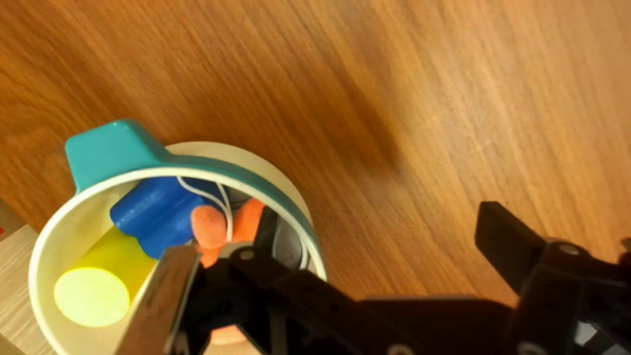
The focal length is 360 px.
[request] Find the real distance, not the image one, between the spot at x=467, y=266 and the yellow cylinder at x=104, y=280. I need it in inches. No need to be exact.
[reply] 8 in.
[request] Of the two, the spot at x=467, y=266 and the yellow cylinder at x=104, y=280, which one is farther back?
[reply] The spot at x=467, y=266.
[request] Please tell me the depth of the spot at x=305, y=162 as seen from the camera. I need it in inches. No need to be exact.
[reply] 8 in.
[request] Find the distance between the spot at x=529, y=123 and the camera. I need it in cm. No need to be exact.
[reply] 20 cm.
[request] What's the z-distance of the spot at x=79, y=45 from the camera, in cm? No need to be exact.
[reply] 18 cm.
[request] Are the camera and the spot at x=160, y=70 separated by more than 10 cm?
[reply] Yes.
